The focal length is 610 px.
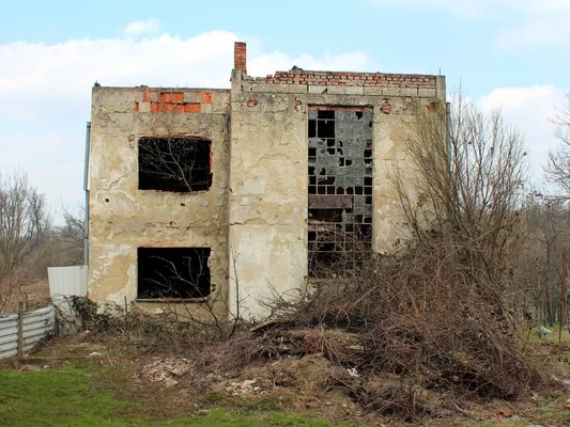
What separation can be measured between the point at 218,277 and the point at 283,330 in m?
4.98

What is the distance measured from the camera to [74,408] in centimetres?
819

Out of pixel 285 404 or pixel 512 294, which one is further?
pixel 512 294

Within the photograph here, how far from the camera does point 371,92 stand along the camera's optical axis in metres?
14.5

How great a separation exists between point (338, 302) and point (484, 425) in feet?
12.4

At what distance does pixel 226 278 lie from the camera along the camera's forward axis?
580 inches

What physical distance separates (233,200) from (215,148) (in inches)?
69.9

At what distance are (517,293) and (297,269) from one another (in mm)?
5026

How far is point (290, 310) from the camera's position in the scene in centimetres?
1197

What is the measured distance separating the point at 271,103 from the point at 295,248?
3445mm

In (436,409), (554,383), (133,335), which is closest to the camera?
(436,409)

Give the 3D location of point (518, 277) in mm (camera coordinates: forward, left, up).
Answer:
(14573, -5536, -1511)

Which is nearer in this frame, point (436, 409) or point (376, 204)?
point (436, 409)

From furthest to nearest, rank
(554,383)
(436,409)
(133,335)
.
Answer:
(133,335) → (554,383) → (436,409)

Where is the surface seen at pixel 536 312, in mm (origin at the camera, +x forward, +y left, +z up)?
(24717, -10113, -3982)

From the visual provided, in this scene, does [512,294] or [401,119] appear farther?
[401,119]

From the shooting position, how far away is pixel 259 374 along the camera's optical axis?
30.2ft

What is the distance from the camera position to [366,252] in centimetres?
1359

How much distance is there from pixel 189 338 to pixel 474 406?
5.57 m

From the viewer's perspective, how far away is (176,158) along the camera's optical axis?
51.9ft

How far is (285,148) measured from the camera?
14176 mm

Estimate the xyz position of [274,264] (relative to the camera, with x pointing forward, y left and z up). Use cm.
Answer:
(1404, 25, -117)

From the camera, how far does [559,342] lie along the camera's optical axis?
15.5 m
